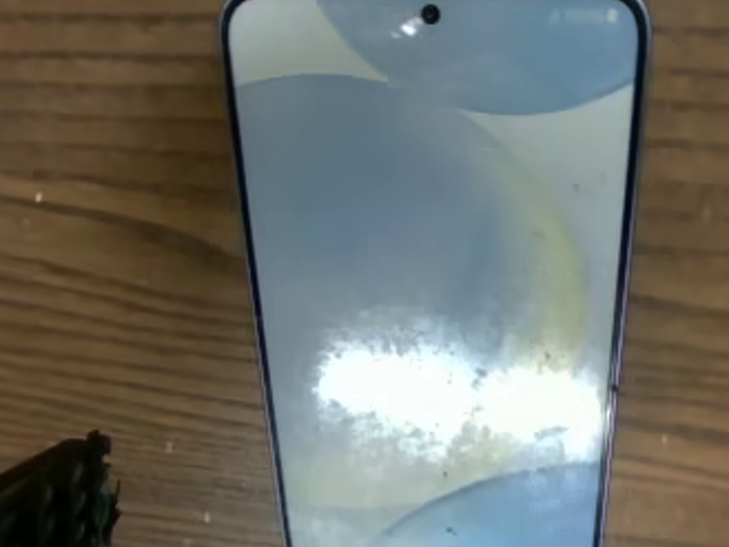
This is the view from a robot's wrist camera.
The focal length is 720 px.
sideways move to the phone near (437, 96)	3 millimeters left
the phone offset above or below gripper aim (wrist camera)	37 millimeters up
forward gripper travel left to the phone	54 millimeters
